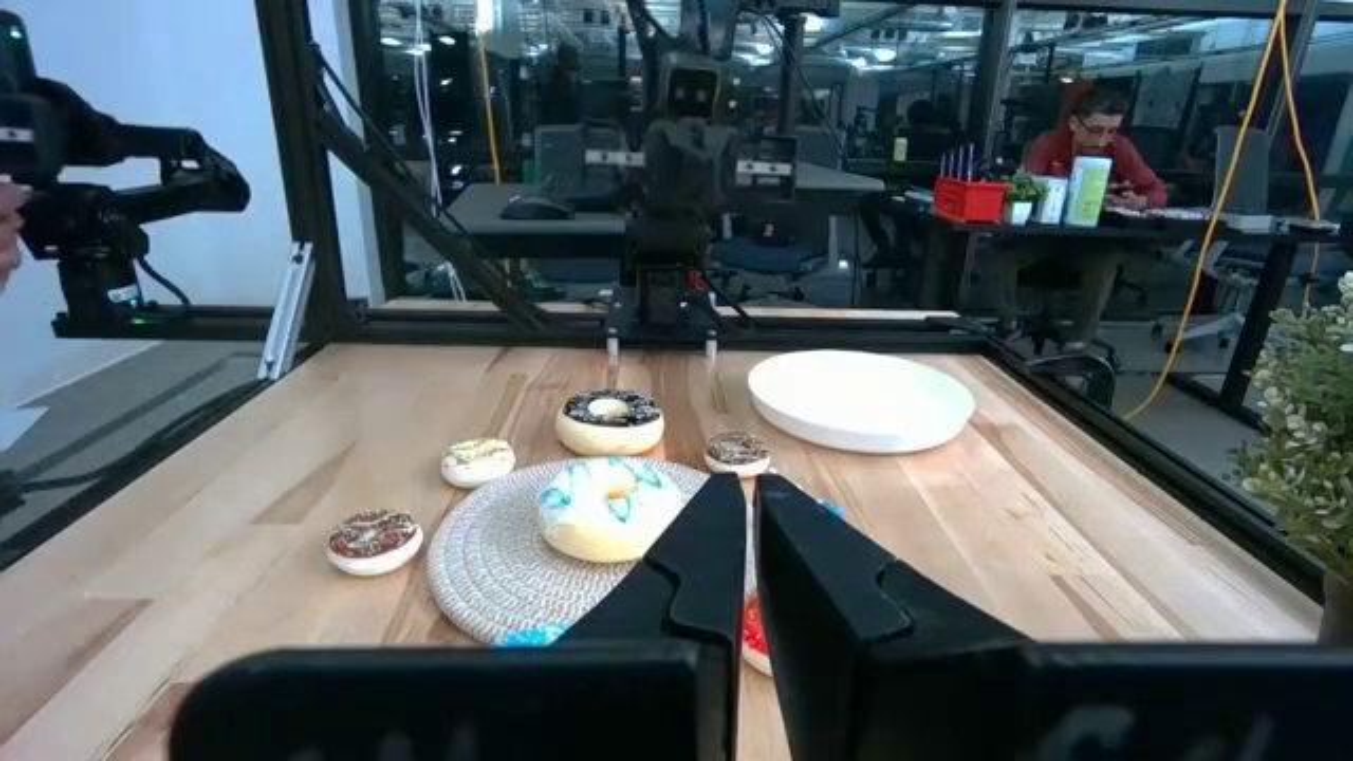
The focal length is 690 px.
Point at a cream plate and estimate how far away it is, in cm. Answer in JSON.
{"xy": [853, 400], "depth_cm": 59.1}
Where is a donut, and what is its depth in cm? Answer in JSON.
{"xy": [607, 423], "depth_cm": 51.0}
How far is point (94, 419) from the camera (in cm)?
236.8
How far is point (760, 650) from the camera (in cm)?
32.2
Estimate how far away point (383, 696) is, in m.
0.035
